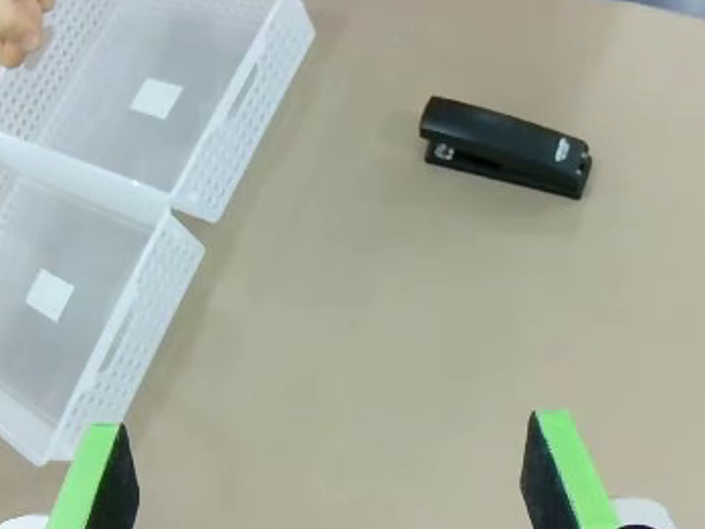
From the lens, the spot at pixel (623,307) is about 452mm away.
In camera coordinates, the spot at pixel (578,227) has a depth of 480mm.
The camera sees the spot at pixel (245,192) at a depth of 586mm.
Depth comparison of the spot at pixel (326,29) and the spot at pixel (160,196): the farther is the spot at pixel (326,29).
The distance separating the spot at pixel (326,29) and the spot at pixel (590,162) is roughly 269mm.
